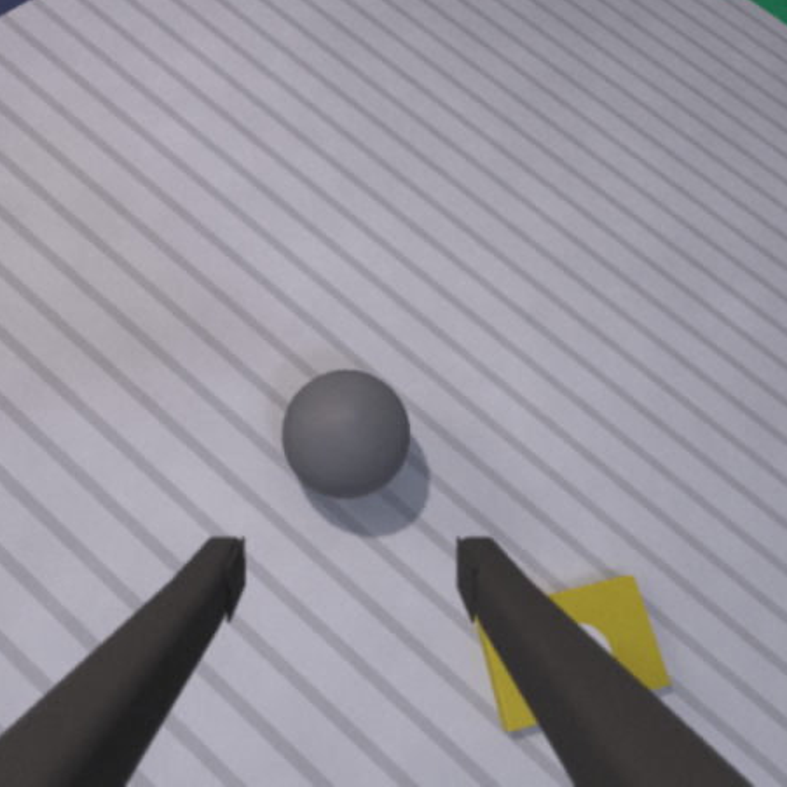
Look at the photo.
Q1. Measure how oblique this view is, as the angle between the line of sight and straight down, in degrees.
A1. approximately 23°

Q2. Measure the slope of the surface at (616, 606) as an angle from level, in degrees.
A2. approximately 0°

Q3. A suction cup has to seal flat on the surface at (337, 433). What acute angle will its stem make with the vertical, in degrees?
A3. approximately 21°

